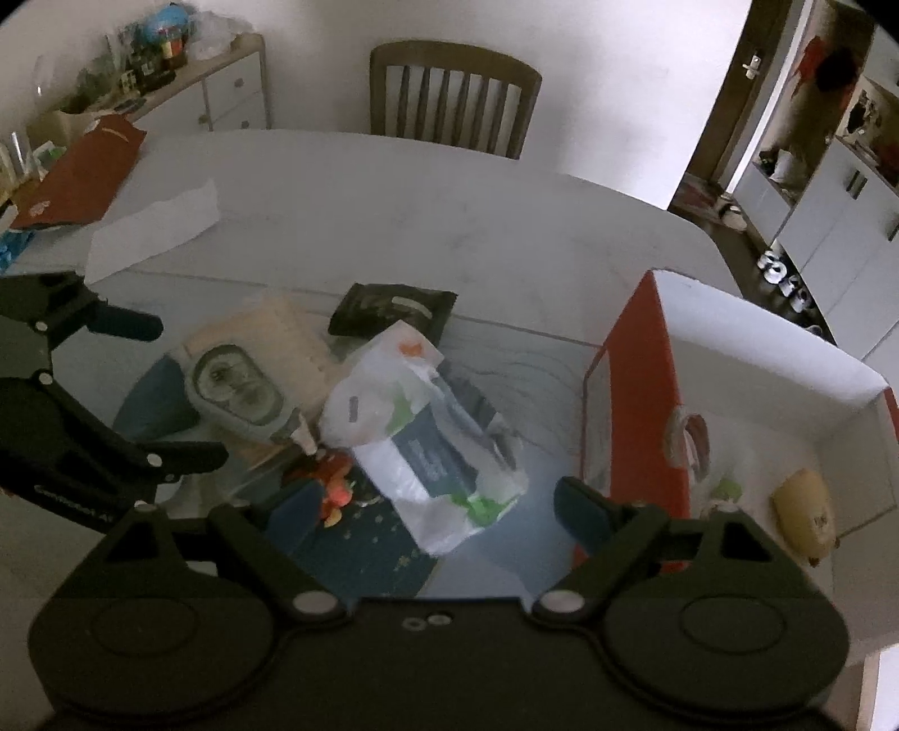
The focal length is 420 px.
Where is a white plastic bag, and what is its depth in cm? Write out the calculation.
Pixel: (422, 432)
Endpoints: (353, 363), (495, 520)
Apparent size = sqrt((495 - 353)^2 + (520 - 363)^2) = 212 px
True size: about 10.8 cm
Depth = focal length * true size / apparent size = 420 * 10.8 / 212 = 21.4 cm
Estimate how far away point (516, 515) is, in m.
0.24
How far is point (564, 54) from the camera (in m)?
0.80
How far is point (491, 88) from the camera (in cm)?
88.8
